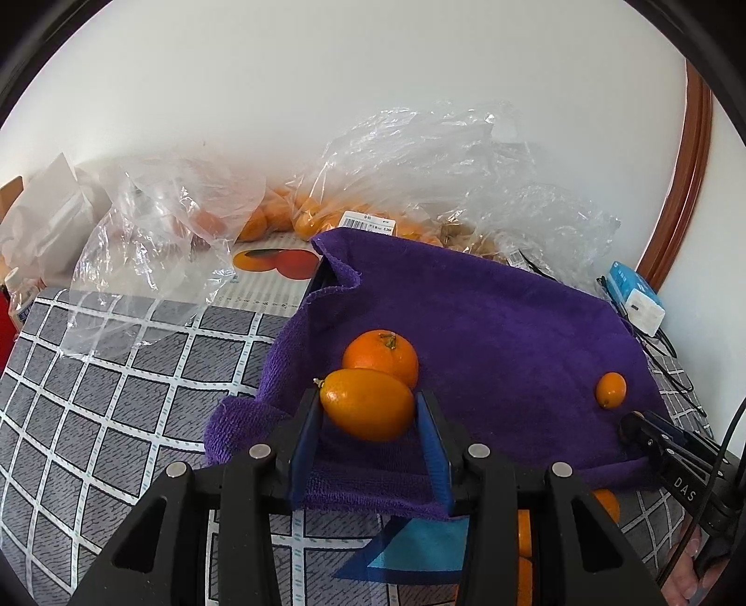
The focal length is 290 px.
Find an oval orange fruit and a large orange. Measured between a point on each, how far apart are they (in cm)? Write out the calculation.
Oval orange fruit: at (612, 386), depth ≈ 16.9 cm
Large orange: at (387, 352), depth ≈ 14.6 cm
Offset across the image ≈ 19.5 cm
Depth offset = 16.9 − 14.6 = 2.3 cm
Straight-line distance = √(offset across the image² + depth offset²) = √(19.5² + 2.3²) = 19.6 cm
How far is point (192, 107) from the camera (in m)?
0.254
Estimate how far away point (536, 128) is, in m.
0.287
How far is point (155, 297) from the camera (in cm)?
17.4
